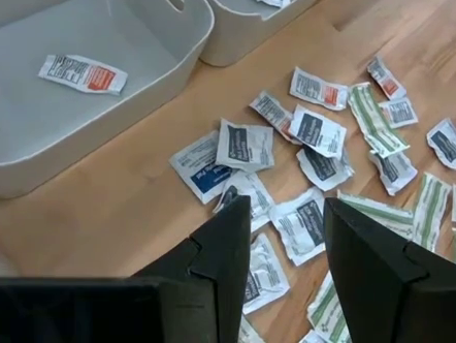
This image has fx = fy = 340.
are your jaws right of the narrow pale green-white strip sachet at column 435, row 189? No
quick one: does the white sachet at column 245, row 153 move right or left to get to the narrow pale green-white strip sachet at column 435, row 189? Right
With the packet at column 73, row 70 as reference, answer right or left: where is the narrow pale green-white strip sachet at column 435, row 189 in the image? Right
